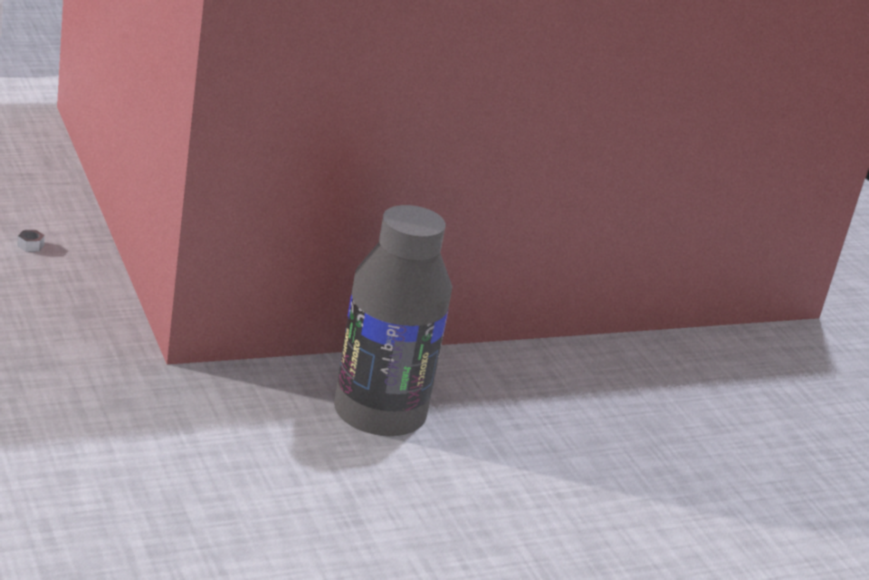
pixel (x=116, y=111) camera depth ... 37.0 inches
the nut at (x=31, y=240)-the bottle at (x=395, y=326) closer to camera ... the bottle
pixel (x=303, y=8) depth ... 30.9 inches
pixel (x=481, y=423) depth from viewpoint ... 34.0 inches
which nearer pixel (x=564, y=112) vs pixel (x=200, y=560) ... pixel (x=200, y=560)
pixel (x=488, y=339) depth from viewpoint ... 36.7 inches
depth at pixel (x=459, y=169) ... 34.1 inches
